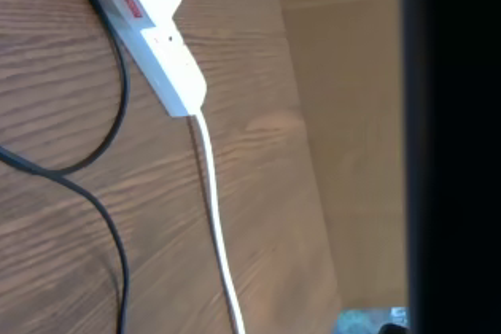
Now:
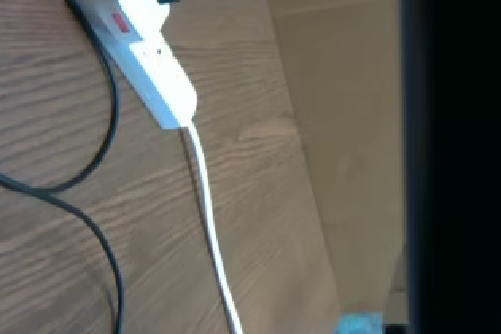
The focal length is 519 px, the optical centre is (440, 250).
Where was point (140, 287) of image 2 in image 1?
[144, 272]
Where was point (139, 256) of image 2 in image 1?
[143, 242]
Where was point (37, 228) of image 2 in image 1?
[44, 209]
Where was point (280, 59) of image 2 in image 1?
[290, 52]
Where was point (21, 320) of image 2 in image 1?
[25, 300]
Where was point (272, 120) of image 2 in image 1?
[280, 112]
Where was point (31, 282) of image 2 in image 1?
[36, 263]
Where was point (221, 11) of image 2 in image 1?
[233, 2]
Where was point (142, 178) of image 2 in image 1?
[149, 165]
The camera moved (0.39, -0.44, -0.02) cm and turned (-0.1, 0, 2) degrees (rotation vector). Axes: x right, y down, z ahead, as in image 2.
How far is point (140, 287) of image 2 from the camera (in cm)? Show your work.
Match in image 1: (144, 272)
Lens distortion: small
Without the rotation = (144, 272) rotated by (0.1, 0, -2) degrees = (145, 281)
Disparity in y = 281 − 287 = -6 px, too small to triangulate
Estimated depth ≈ 48.4 cm
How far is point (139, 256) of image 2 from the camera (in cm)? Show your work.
Match in image 1: (143, 242)
Lens distortion: small
Without the rotation = (143, 242) rotated by (0.1, 0, -2) degrees = (143, 251)
Disparity in y = 251 − 256 = -5 px, too small to triangulate
Estimated depth ≈ 48.6 cm
